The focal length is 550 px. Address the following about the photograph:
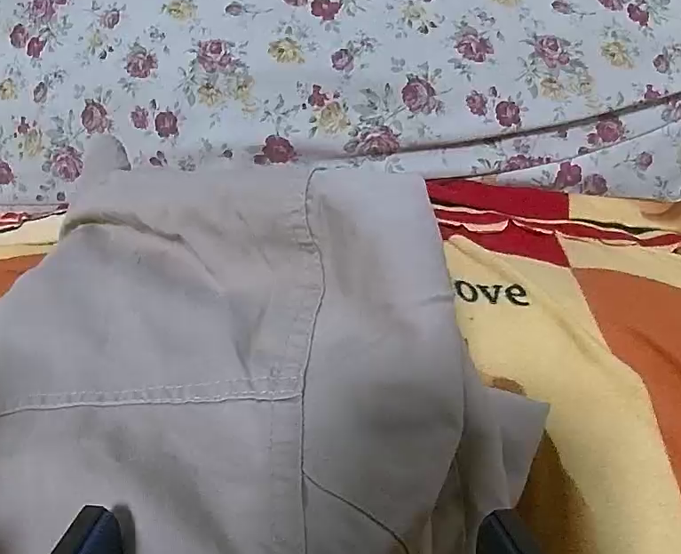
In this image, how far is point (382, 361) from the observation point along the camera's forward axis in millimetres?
154

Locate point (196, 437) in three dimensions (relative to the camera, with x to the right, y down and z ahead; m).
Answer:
(-0.038, 0.042, 0.139)

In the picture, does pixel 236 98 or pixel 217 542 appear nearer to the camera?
pixel 217 542

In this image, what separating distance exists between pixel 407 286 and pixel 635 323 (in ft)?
0.599

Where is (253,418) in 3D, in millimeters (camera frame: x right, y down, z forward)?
(-23, 38, 143)

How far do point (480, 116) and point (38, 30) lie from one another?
0.384 metres

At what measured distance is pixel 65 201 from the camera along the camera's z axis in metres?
0.434

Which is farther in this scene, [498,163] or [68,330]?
[498,163]

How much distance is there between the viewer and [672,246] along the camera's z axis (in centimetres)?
34.5

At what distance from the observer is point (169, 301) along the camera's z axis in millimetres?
188

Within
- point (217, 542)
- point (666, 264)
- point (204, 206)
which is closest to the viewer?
point (217, 542)

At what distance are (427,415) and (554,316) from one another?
0.168 m

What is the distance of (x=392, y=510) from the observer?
12.0 centimetres

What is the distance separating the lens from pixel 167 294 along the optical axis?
0.628 feet

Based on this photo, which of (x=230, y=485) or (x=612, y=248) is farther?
(x=612, y=248)

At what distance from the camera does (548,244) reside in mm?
352

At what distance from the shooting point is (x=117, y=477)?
0.126 m

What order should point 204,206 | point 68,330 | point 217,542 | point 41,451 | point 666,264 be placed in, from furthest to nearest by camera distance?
point 666,264
point 204,206
point 68,330
point 41,451
point 217,542

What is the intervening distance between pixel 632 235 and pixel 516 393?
7.86 inches

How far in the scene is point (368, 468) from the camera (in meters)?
0.129

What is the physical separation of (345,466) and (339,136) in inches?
12.08

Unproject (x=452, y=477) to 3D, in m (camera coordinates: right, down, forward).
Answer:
(0.033, 0.056, 0.146)
